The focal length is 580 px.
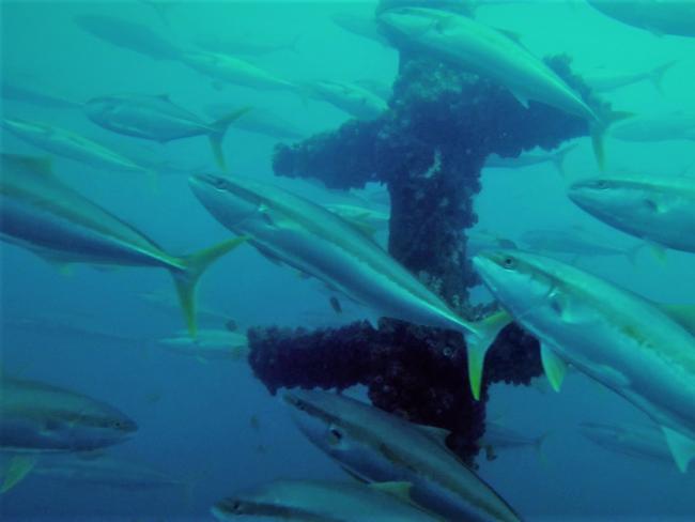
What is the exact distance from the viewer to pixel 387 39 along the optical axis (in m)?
8.02

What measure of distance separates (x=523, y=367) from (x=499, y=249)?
85.2 inches

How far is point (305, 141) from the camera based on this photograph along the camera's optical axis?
7.81 m

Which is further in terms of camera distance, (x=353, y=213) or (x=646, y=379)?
(x=353, y=213)

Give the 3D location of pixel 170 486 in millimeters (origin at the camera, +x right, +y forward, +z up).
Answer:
(-2510, 8211, -3193)

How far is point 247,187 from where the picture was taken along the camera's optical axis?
3.04 meters

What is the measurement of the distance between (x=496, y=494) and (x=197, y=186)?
2134 mm

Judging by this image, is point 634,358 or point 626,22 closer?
point 634,358

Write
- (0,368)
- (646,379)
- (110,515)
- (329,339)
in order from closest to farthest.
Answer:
(646,379)
(0,368)
(329,339)
(110,515)

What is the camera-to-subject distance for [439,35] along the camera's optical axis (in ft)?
16.0

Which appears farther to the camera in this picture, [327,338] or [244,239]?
[327,338]

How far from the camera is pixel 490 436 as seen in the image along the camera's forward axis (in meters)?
6.90

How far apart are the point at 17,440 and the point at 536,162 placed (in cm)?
871

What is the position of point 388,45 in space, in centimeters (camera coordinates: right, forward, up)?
(61, 852, 317)

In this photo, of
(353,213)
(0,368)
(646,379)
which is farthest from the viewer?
(353,213)

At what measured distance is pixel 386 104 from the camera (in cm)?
794

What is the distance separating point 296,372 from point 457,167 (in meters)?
2.99

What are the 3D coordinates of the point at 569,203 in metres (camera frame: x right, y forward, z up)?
(17.14, 44.72, 4.42)

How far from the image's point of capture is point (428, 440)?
2818mm

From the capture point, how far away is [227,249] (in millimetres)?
2893

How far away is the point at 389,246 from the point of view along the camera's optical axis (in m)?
5.55

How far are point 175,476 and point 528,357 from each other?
6.04 metres

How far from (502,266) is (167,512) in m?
17.6
